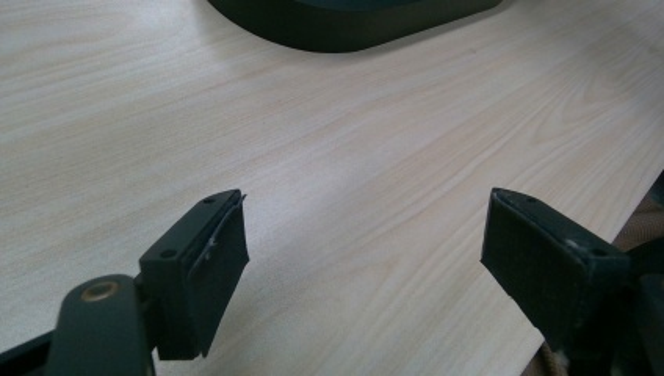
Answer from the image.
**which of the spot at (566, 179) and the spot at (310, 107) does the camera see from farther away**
The spot at (566, 179)

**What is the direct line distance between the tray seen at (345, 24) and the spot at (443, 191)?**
About 10.8 centimeters

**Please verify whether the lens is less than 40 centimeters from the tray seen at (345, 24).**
Yes

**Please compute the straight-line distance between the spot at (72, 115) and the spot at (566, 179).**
About 26.7 centimeters

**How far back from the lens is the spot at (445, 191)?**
About 18.0 centimeters

